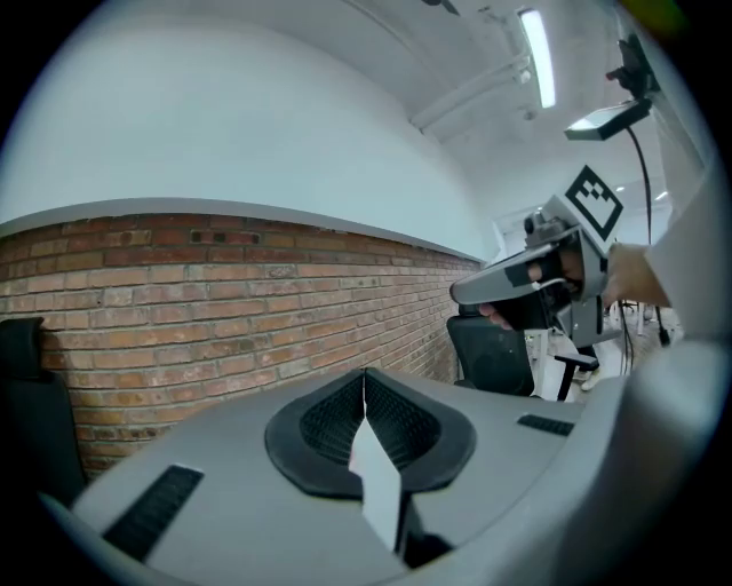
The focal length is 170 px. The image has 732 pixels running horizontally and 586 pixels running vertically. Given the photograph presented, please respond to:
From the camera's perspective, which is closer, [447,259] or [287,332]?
[287,332]

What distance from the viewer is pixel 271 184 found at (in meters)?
0.423

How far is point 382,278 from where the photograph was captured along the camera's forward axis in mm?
884

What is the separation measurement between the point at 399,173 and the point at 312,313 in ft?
3.023

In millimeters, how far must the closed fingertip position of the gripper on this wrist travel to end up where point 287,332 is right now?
521

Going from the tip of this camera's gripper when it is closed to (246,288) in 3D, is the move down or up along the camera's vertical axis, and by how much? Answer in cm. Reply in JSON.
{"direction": "up", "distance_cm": 6.0}

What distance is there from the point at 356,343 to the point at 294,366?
0.912 ft

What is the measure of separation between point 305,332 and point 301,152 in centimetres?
64.3

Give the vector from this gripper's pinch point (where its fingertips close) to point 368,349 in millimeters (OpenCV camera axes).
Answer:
(13, 217, 661)

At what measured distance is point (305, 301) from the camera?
0.606 m

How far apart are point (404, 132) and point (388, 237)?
1062 millimetres

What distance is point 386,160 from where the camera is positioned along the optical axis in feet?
2.714

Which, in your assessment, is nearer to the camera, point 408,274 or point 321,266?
point 321,266

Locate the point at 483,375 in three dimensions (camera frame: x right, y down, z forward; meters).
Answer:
(0.680, 0.487, 0.816)

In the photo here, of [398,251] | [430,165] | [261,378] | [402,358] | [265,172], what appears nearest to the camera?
[265,172]

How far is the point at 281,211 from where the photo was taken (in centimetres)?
46.4

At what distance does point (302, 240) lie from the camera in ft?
2.032

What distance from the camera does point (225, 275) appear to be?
17.27 inches

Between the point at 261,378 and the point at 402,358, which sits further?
the point at 402,358

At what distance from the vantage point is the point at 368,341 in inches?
30.59

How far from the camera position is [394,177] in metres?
0.849

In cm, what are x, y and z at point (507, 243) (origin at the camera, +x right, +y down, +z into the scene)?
(402.2, -135.4, 395.5)

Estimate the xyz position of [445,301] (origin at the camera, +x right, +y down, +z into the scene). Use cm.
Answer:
(67.9, 8.7, 136.4)

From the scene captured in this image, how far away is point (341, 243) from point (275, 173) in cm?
38.1

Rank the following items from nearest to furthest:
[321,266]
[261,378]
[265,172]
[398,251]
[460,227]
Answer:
[265,172] < [261,378] < [321,266] < [398,251] < [460,227]

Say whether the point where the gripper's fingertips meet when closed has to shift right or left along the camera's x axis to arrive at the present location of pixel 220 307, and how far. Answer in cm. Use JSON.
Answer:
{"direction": "left", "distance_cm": 43.2}

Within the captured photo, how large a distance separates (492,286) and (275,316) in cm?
57.5
